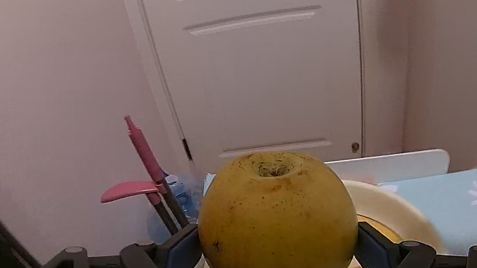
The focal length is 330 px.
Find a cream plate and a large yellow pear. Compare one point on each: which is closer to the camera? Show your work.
Cream plate: pixel (404, 215), depth ≈ 28.3 cm
Large yellow pear: pixel (277, 228), depth ≈ 11.5 cm
Depths: 11.5 < 28.3
Closer: large yellow pear
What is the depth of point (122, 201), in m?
0.94
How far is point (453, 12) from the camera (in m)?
0.72
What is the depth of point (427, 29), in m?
0.92
